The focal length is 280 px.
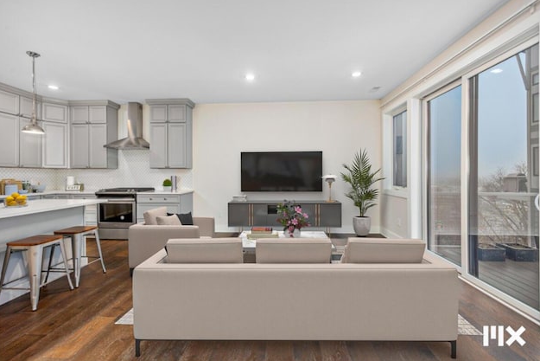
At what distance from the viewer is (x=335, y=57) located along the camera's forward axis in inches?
145

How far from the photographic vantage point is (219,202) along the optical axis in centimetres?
598

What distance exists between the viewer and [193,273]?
1869 millimetres

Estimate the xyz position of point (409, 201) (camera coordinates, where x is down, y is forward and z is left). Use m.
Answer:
(0.32, 4.43, -2.17)

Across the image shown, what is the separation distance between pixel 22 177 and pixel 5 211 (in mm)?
3711

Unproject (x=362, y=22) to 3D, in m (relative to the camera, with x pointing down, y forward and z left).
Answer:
(-1.58, 2.84, -0.92)

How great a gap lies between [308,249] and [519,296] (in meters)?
2.14

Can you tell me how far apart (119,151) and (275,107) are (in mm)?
3455

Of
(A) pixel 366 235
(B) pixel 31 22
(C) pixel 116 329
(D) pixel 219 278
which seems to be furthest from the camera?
(A) pixel 366 235

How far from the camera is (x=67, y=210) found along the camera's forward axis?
355 centimetres

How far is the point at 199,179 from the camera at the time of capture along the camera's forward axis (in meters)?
5.99

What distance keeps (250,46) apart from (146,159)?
3.78 m

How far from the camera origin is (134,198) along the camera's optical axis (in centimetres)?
529

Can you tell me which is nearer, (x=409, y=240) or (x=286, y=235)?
(x=409, y=240)

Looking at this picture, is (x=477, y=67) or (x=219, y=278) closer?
(x=219, y=278)

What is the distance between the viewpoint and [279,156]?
5.74 metres

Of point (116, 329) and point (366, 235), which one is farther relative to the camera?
point (366, 235)

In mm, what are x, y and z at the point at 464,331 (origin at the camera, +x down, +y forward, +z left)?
(1165, 2203, -1497)

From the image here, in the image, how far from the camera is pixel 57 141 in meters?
5.63

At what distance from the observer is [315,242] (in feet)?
6.54

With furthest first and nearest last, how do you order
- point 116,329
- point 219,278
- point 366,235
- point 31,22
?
point 366,235 → point 31,22 → point 116,329 → point 219,278

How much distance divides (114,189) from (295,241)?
4.77 meters

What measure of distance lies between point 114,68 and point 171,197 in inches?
91.9
